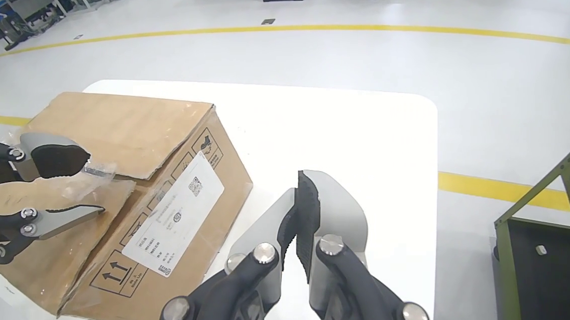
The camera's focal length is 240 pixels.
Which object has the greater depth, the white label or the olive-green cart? the olive-green cart
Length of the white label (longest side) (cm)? 12.8 centimeters
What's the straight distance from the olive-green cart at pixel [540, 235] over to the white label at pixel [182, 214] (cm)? 102.8 centimeters
